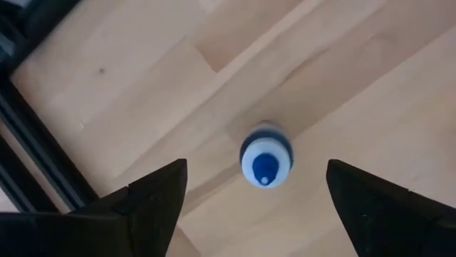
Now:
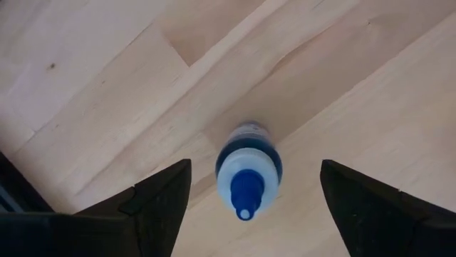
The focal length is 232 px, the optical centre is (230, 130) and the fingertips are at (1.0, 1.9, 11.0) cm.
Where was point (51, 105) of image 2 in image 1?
[99, 103]
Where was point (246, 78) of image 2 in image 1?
[263, 84]
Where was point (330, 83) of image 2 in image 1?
[338, 89]
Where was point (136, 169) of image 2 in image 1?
[168, 159]
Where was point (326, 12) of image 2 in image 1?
[335, 28]
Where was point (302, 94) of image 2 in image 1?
[312, 99]
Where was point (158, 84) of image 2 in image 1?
[189, 88]
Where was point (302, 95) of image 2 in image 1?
[312, 99]
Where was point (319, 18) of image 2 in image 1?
[328, 34]
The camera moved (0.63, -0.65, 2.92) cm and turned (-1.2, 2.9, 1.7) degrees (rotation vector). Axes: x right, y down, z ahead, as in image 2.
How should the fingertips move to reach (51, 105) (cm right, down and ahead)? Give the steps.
Match in image 1: (99, 103)
Lens distortion: small
Without the rotation = (99, 103) rotated by (1.2, -2.9, -1.7) degrees = (82, 101)
Disparity in x = 82 - 51 = 31 px
Pixels from centre = 82 - 230 = -148 px
Depth = (focal length · move right - pixels from centre · move ahead) / disparity = (232 · 0.63 - (-148) · 2.92) / 31 = (146.16 - (-432.16)) / 31 = 578.32 / 31 = 18.7 cm
Right of the camera ≈ -14.6 cm
Down from the camera ≈ -2.1 cm
From the fingertips = (right, down, depth) - fingertips = (-14.6, -2.1, 18.7) - (1.0, 1.9, 11.0) = (-15.6, -4.0, 7.7) cm
Would the fingertips close on that exact spot? no
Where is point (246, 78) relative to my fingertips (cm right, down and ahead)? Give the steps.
Match in image 1: (263, 84)
Lens distortion: small
Without the rotation = (263, 84) rotated by (1.2, -2.9, -1.7) degrees = (250, 78)
Disparity in x = 250 - 246 = 4 px, too small to triangulate
Estimated depth ≈ 17.3 cm
Right of the camera = (x - centre x) · depth / focal length = (246 - 230) · 17.3 / 232 = 1.2 cm
Down from the camera = (y - centre y) · depth / focal length = (78 - 130) · 17.3 / 232 = -3.9 cm
From the fingertips = (right, down, depth) - fingertips = (1.2, -3.9, 17.3) - (1.0, 1.9, 11.0) = (0.2, -5.8, 6.3) cm
Would the fingertips close on that exact spot? no
